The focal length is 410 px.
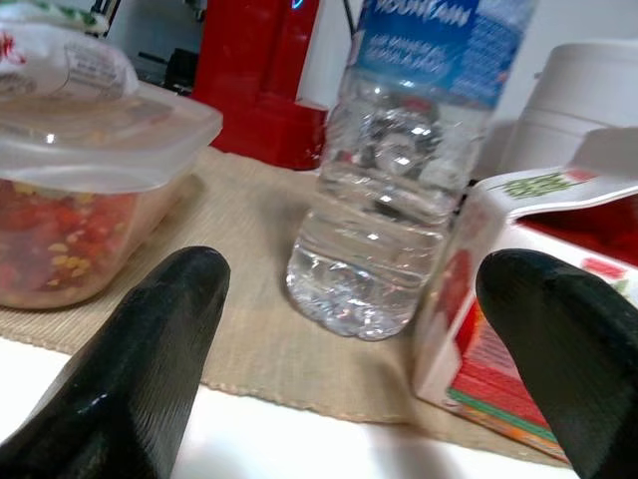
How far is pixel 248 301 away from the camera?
166 millimetres

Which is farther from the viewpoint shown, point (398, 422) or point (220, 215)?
point (220, 215)

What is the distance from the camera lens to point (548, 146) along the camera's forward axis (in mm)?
413

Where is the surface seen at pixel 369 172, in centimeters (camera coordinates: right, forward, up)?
(1.8, 14.4, 2.3)

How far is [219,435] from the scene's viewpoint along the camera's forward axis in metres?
0.10

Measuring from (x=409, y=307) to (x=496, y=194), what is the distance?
5.6cm

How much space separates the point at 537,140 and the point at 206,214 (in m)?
0.37

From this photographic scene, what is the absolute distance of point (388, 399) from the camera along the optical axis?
135 mm

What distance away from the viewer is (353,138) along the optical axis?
14.5cm

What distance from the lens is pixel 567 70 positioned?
403mm

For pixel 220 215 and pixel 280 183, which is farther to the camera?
pixel 280 183

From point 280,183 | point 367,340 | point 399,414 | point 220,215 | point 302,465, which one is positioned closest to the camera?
point 302,465

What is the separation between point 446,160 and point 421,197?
0.01m

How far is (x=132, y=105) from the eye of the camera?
6.97 inches

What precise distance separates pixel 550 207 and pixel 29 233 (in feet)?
0.46

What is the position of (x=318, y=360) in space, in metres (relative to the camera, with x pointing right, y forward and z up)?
(0.000, 0.145, -0.045)

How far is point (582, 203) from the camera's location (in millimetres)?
109
